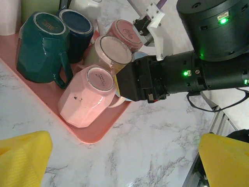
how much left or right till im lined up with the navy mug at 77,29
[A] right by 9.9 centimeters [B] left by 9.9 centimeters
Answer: B
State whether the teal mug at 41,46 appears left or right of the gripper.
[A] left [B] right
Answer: A
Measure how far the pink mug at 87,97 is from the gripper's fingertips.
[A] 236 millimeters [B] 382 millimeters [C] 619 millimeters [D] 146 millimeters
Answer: D
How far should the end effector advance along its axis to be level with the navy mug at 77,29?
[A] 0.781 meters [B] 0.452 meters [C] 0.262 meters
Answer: C
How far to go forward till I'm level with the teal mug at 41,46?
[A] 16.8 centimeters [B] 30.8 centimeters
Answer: A
